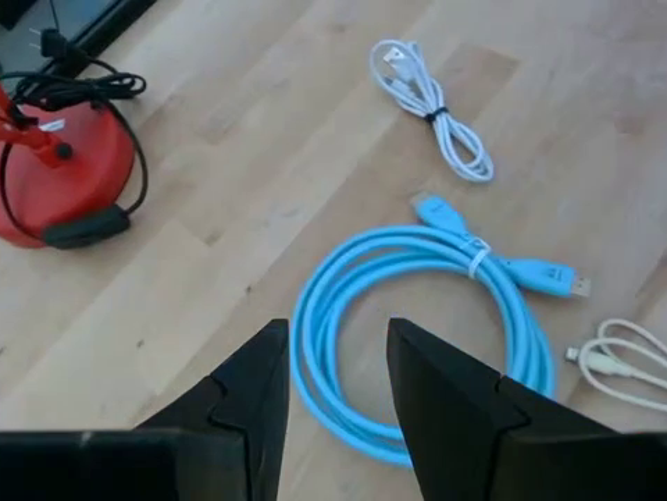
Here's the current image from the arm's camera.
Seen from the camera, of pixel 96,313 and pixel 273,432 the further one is pixel 96,313.
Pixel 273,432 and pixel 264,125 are 0.319 m apart.
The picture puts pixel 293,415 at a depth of 0.272 m.
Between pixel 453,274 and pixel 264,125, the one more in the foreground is pixel 453,274.
